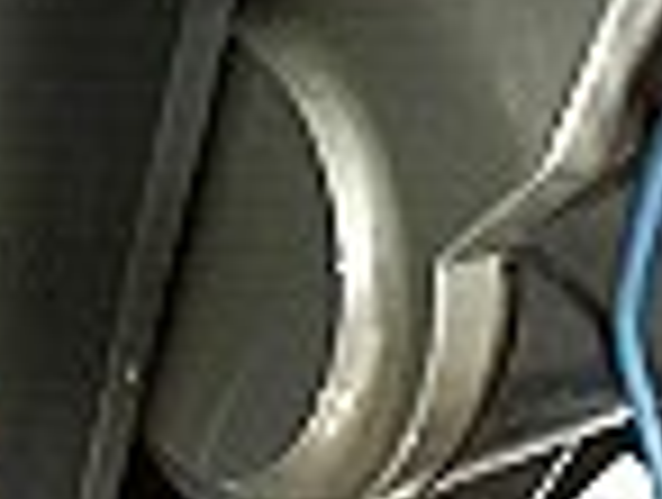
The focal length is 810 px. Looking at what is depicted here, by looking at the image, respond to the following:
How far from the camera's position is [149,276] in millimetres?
167

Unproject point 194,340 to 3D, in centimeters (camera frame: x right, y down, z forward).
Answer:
(-2.9, 2.0, 17.4)

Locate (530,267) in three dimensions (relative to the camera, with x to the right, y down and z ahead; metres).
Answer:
(0.034, 0.003, 0.153)

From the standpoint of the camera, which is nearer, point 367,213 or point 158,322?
point 367,213

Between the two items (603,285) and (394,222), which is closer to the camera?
(394,222)

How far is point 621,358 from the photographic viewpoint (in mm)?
179

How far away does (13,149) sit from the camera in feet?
0.539

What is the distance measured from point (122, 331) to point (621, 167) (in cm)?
9.9

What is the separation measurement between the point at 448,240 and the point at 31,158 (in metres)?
0.088

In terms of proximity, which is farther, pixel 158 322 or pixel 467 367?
pixel 158 322

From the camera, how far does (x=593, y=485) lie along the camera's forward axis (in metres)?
0.838

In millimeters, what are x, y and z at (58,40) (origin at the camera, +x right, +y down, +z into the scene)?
(-54, -42, 155)

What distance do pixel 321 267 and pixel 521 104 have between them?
4.3 centimetres

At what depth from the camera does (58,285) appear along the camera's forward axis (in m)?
0.172

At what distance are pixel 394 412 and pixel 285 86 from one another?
6.1 cm

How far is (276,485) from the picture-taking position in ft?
0.532

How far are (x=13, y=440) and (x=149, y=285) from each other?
0.188ft

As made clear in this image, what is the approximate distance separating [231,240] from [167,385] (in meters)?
0.042

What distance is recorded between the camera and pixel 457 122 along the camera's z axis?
133 millimetres

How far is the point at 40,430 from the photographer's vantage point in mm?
185

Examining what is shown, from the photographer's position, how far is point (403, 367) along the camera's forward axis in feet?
0.470
